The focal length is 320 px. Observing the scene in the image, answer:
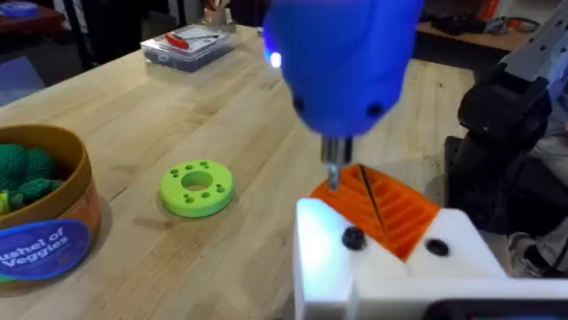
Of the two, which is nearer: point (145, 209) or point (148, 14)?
point (145, 209)

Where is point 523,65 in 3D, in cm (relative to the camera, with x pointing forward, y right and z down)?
(33.9, 25.4, -10.3)

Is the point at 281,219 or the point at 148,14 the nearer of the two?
the point at 281,219

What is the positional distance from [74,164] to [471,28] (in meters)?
1.957

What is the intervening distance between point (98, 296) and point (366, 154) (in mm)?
388

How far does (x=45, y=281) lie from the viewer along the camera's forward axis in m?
0.299

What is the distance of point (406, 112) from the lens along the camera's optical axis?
0.623m

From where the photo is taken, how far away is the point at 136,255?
32.8cm

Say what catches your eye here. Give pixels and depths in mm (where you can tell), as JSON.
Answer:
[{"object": "bright green disc", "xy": [197, 188], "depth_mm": 406}, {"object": "bucket", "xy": [53, 223], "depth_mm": 258}, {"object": "clear box", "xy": [188, 46]}, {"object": "white holder", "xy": [324, 261]}]

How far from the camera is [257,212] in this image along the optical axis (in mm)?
387

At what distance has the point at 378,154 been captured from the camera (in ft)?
1.653

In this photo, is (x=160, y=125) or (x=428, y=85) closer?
(x=160, y=125)

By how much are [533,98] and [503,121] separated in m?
0.033

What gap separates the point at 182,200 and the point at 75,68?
2.974 metres

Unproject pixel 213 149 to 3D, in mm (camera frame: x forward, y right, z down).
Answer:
(483, -102, -20)

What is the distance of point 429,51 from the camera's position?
180.6 cm

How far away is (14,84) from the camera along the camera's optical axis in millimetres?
1394

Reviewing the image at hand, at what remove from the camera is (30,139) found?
1.077 feet
